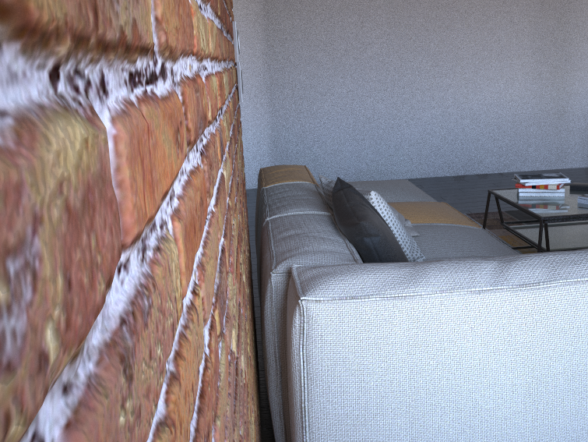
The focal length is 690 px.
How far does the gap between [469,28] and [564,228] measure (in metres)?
3.35

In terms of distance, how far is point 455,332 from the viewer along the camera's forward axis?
166 cm

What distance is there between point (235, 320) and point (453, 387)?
877mm

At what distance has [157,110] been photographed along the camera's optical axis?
1.04ft

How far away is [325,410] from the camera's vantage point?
1.68 metres

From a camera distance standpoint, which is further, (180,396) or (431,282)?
(431,282)

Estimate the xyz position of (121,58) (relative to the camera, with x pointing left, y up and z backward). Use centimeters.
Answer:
(6, 6, -25)

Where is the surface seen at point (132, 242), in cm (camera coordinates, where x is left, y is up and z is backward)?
(6, -1, -24)

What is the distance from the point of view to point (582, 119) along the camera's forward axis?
6.89 m

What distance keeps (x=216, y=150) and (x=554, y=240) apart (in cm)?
324

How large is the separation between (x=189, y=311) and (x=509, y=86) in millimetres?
6866

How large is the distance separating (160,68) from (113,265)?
0.64 ft

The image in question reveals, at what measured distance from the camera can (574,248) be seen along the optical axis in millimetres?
3482

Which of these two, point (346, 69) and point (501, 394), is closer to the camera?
point (501, 394)

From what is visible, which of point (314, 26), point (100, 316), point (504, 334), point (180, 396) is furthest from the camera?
point (314, 26)

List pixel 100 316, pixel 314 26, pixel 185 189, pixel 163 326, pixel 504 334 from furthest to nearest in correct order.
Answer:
pixel 314 26 > pixel 504 334 > pixel 185 189 > pixel 163 326 > pixel 100 316

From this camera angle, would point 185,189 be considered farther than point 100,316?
Yes

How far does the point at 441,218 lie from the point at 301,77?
139 inches

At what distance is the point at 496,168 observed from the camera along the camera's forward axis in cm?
694

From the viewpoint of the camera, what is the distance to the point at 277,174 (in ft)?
11.6

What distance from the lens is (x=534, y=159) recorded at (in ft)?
22.8

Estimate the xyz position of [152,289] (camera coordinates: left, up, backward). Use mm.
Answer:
(54, -26, -268)

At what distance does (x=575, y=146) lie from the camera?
6942mm
